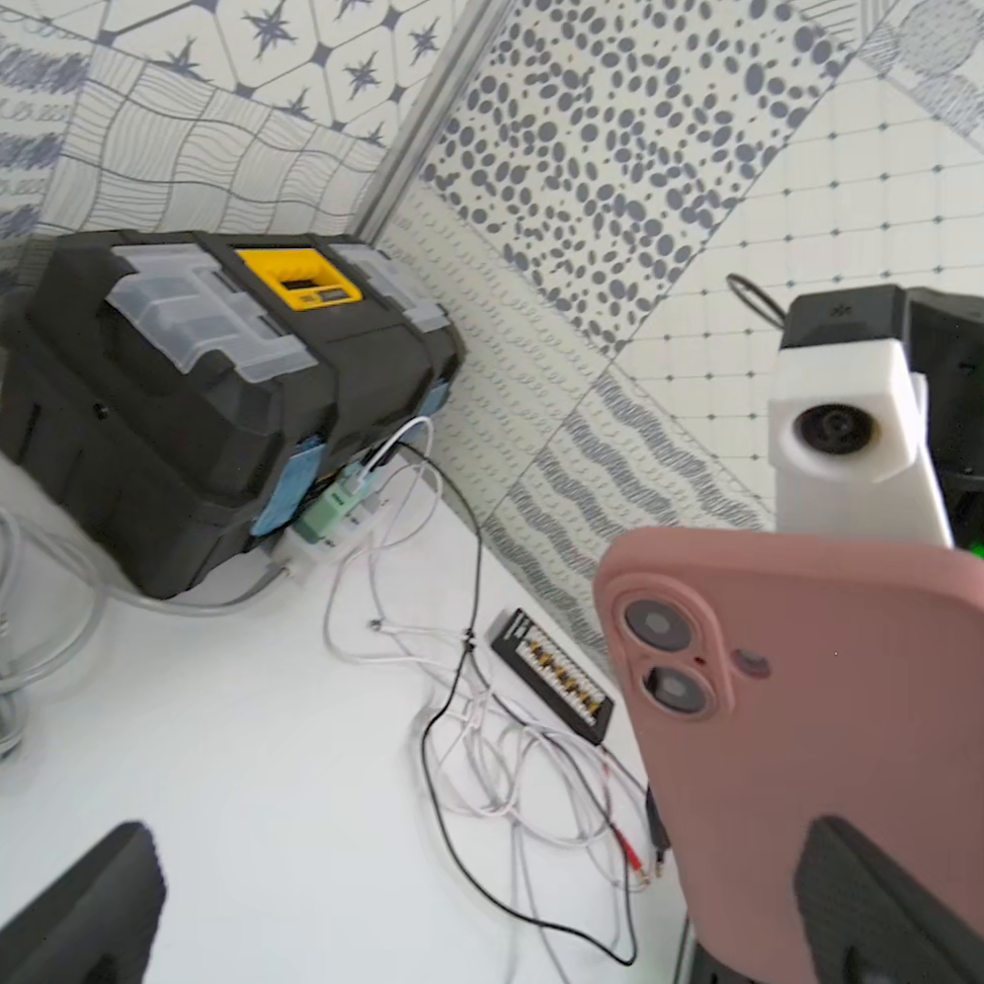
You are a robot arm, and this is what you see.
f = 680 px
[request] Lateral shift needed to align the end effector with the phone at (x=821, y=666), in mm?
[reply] right by 63 mm
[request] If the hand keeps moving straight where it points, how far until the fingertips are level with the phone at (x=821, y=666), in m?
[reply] 0.035 m
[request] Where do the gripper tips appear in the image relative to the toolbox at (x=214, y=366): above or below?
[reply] below
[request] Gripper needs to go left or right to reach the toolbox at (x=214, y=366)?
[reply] left
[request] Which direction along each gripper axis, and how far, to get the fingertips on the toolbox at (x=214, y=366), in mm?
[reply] left by 170 mm, down by 52 mm, forward by 353 mm
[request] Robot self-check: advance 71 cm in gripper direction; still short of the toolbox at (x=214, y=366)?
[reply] no
